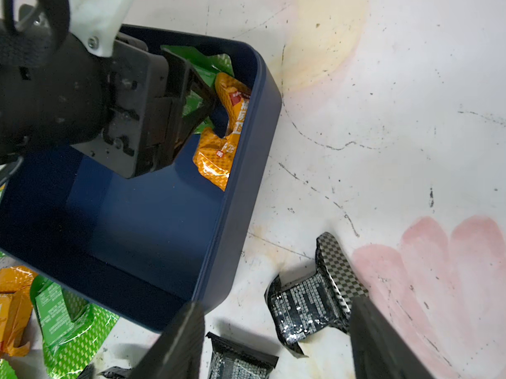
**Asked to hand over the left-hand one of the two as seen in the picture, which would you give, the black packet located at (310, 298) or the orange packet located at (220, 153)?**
The orange packet.

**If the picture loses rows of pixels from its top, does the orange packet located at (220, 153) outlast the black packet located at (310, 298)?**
No.

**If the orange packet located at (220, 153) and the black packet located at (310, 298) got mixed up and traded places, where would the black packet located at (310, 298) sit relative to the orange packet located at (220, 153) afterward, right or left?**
Left.

